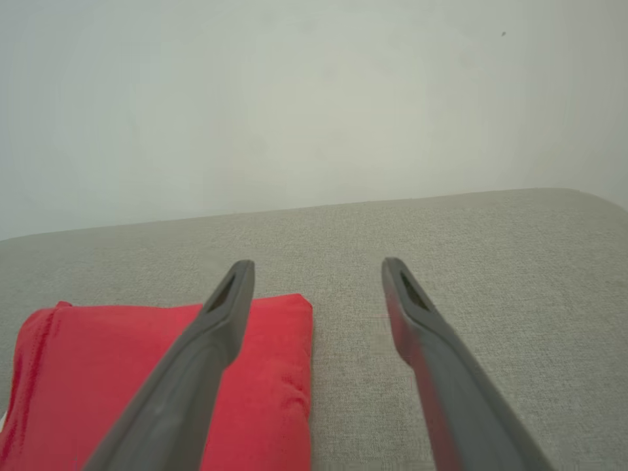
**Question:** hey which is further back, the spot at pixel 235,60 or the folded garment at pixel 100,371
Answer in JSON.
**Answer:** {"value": "spot at pixel 235,60"}

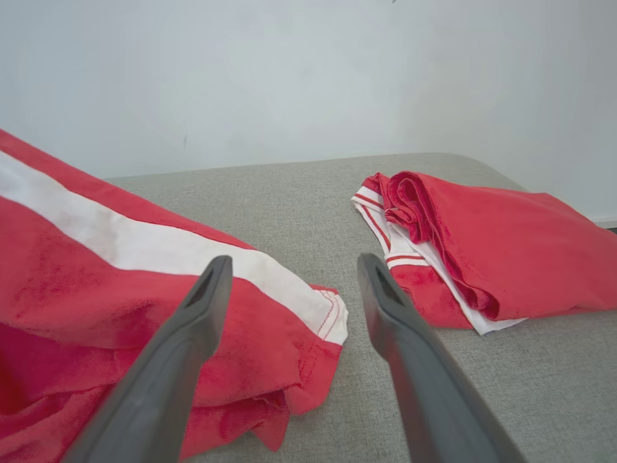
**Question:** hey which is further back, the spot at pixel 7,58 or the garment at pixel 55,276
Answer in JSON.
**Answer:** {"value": "spot at pixel 7,58"}

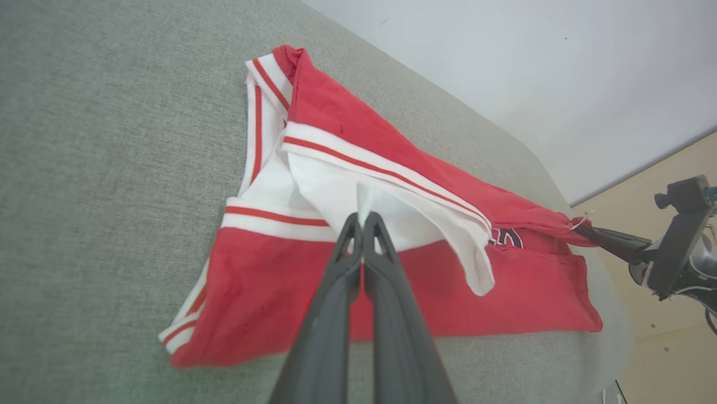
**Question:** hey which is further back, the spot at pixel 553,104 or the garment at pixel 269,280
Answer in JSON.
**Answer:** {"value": "spot at pixel 553,104"}

